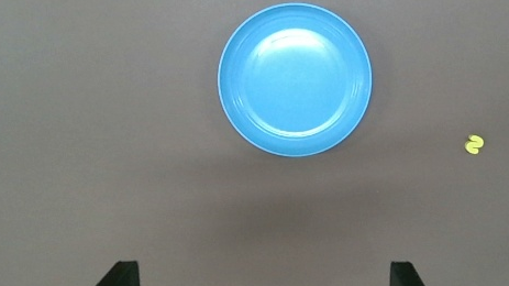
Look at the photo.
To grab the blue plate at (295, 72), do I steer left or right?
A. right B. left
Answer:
A.
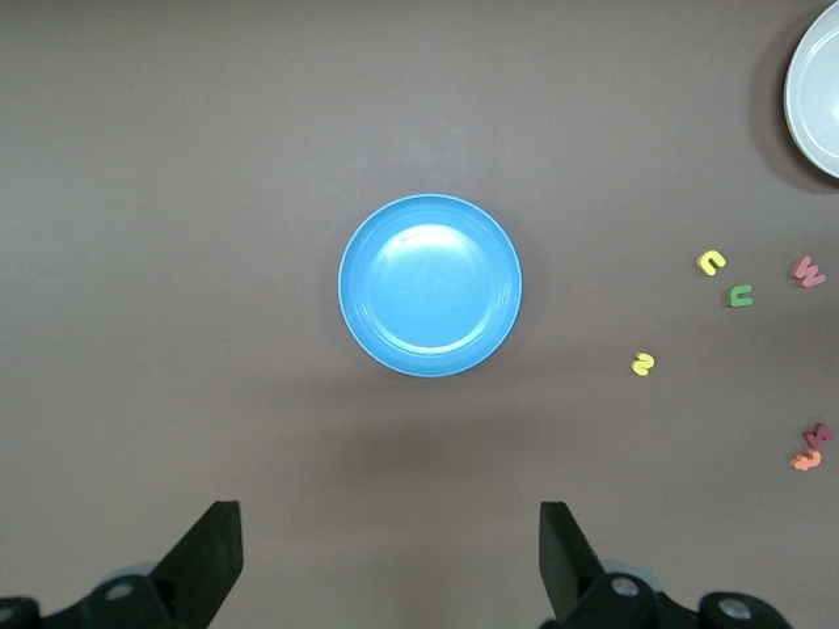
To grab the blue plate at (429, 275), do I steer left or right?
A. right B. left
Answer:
A.
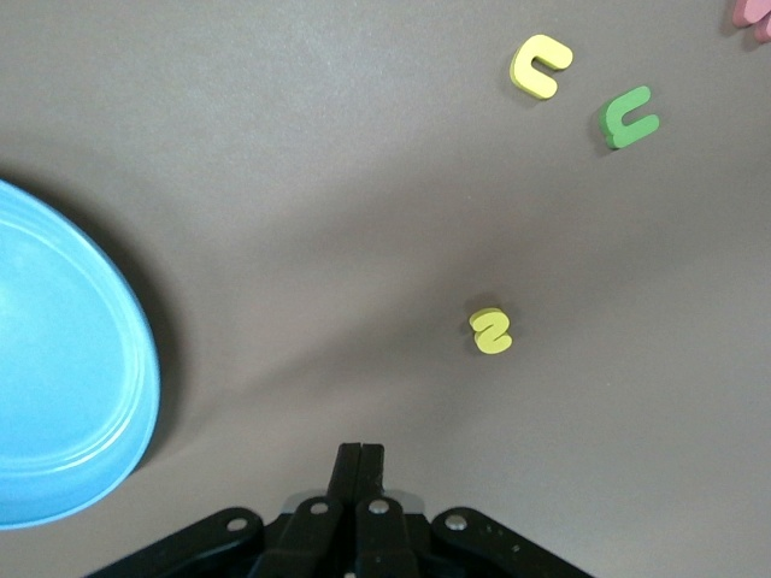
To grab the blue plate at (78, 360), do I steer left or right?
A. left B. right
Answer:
A.
